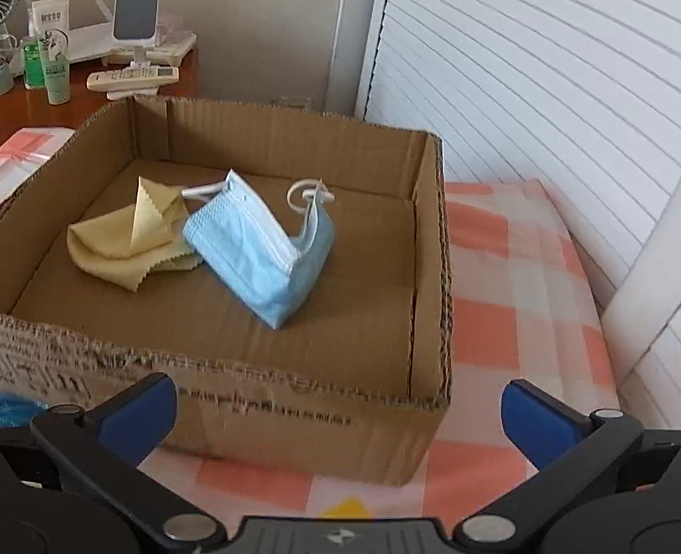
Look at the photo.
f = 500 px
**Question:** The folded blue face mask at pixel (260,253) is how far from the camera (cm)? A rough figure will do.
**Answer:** In this image, the depth of the folded blue face mask at pixel (260,253) is roughly 27cm.

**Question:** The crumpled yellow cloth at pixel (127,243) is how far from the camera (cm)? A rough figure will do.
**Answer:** In this image, the depth of the crumpled yellow cloth at pixel (127,243) is roughly 29cm.

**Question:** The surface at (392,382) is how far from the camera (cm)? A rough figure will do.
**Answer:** In this image, the depth of the surface at (392,382) is roughly 27cm.

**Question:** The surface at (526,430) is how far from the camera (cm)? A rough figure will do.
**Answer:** In this image, the depth of the surface at (526,430) is roughly 12cm.

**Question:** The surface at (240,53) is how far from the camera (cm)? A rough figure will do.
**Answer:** In this image, the depth of the surface at (240,53) is roughly 90cm.

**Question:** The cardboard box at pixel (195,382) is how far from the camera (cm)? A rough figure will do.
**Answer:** In this image, the depth of the cardboard box at pixel (195,382) is roughly 19cm.

